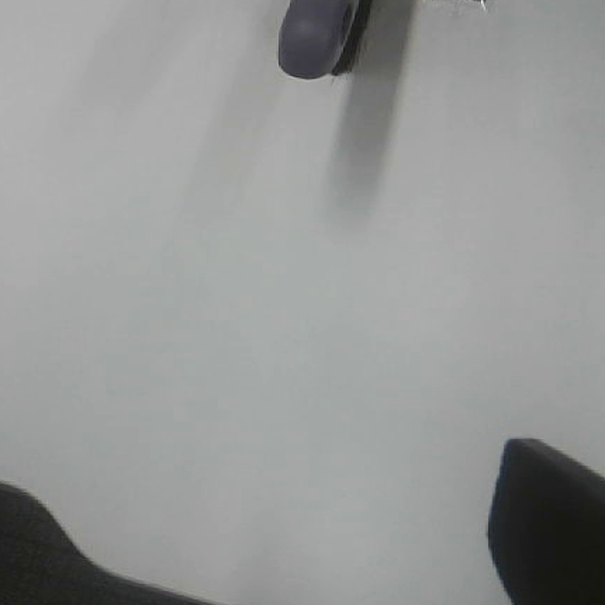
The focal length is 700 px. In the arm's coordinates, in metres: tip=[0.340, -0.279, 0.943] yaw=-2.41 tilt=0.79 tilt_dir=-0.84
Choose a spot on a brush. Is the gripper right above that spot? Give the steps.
Brush: at (325, 24)
Spot straight below the gripper: (209, 575)
Error right in the image ≈ 0.048 m
Error up in the image ≈ 0.206 m
Image right, in the arm's axes = (cos(yaw), sin(yaw)) = (cos(-2.41), sin(-2.41)) = (-0.744, -0.668)
Image up, in the arm's axes = (-sin(yaw), cos(yaw)) = (0.668, -0.744)
Move = error right × image right + error up × image up = 0.048 × (-0.744, -0.668) + 0.206 × (0.668, -0.744) = (0.102, -0.185) m
New position = tip + move = (0.340, -0.279) + (0.102, -0.185) = (0.442, -0.464) m
Length of the move = √(0.102² + (-0.185)²) = 0.211 m
Lined up (within 0.02 m)? 0.211 ≥ 0.02, so no
